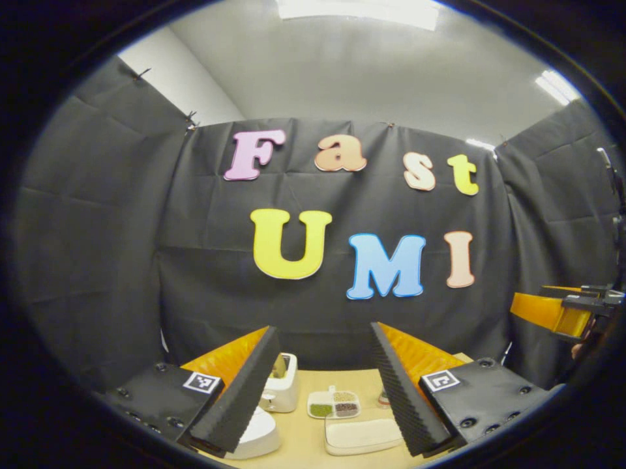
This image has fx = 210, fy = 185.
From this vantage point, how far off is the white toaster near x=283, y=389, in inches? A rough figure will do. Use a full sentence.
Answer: Seen from the camera, the white toaster near x=283, y=389 lies at a depth of 17 in.
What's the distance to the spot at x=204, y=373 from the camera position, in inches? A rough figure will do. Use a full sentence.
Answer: In this image, the depth of the spot at x=204, y=373 is roughly 3 in.
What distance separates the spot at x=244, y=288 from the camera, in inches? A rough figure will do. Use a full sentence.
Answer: The image puts the spot at x=244, y=288 at a depth of 34 in.
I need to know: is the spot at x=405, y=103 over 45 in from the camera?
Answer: yes
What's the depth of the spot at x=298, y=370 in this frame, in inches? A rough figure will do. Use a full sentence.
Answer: From where the picture was taken, the spot at x=298, y=370 is about 29 in away.
